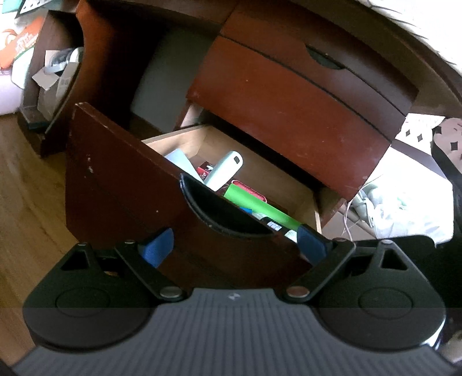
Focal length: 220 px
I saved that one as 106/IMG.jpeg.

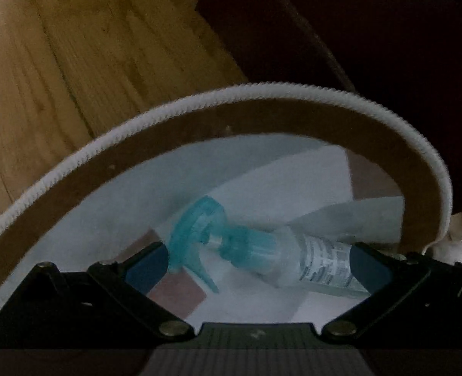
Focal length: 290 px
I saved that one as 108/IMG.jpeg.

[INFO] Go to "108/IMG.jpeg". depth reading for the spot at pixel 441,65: 0.12 metres
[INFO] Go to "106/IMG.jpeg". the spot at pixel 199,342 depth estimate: 0.04 metres
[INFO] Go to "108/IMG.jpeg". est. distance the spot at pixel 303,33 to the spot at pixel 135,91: 0.12 metres
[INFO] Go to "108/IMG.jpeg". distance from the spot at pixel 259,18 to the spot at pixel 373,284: 0.19 metres
